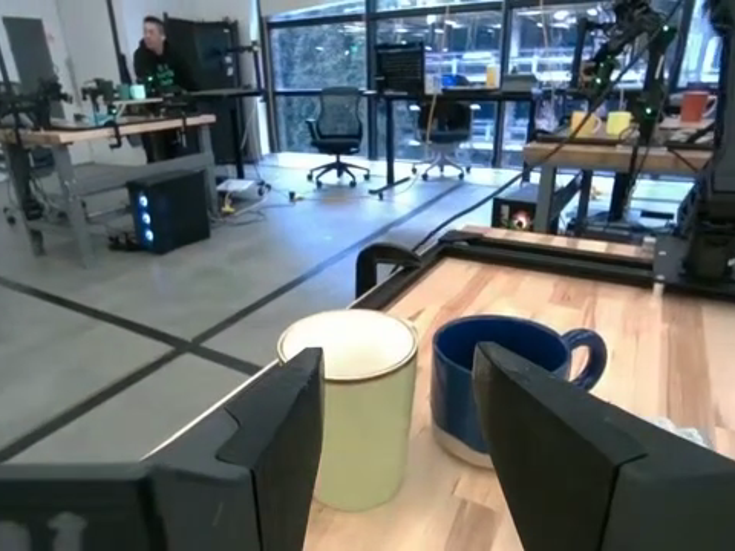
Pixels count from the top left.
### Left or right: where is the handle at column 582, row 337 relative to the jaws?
right

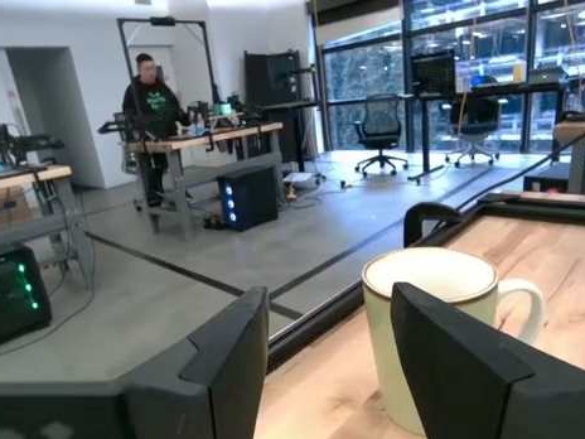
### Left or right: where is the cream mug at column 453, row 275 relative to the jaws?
right

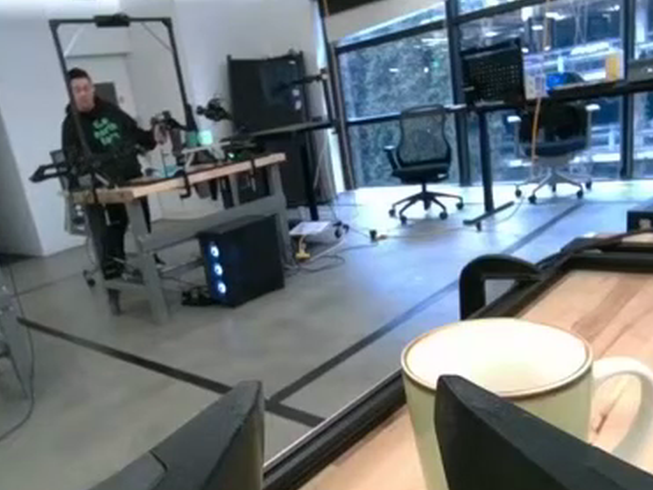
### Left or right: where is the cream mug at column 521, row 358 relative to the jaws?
right

